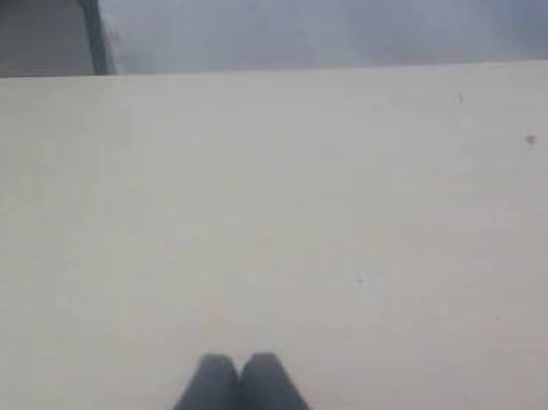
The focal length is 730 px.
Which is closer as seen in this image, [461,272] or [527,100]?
[461,272]

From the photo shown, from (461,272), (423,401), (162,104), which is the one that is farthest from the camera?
(162,104)

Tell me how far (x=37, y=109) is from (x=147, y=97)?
88 mm

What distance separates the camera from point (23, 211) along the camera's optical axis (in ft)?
1.51

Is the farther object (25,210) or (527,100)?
(527,100)

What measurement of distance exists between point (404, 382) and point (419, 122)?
0.27 m

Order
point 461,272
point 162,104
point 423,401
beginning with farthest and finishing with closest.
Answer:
1. point 162,104
2. point 461,272
3. point 423,401

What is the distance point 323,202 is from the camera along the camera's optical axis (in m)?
0.47

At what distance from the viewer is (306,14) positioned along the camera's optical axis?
910mm

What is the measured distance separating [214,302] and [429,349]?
0.11 m

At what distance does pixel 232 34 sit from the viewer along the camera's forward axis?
3.029ft

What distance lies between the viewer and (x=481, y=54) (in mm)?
941

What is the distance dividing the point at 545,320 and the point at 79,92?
40.9 cm

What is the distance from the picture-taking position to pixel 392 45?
93.2 cm

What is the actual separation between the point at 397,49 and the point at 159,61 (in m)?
0.30

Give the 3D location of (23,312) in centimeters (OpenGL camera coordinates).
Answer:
(-13.2, -5.7, -38.0)

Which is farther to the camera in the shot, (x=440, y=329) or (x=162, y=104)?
(x=162, y=104)

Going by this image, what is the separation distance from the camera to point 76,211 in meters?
0.46

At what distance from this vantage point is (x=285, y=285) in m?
0.40

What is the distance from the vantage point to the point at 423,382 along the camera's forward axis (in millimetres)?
343

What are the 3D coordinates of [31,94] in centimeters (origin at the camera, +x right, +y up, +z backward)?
(-20.2, 9.2, -60.7)

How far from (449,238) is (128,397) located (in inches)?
8.38

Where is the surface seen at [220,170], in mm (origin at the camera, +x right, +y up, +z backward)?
(-37, 24, -504)
